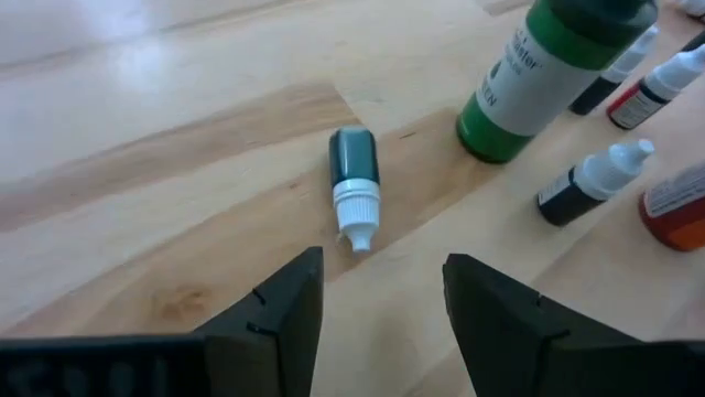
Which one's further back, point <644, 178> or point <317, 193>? point <644, 178>
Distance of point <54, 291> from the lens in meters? 0.108
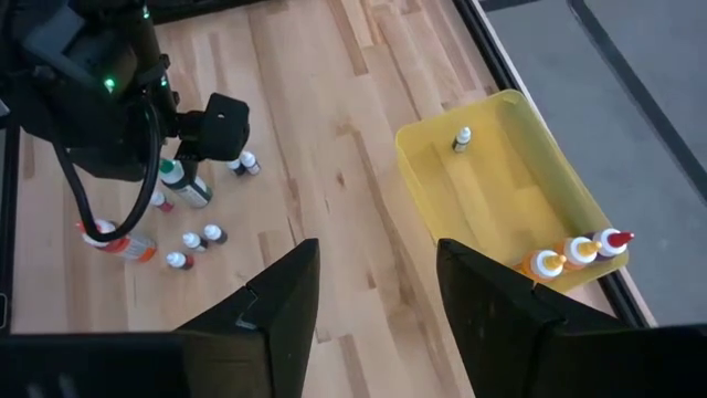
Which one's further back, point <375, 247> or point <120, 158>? point <375, 247>
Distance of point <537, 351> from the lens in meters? 0.064
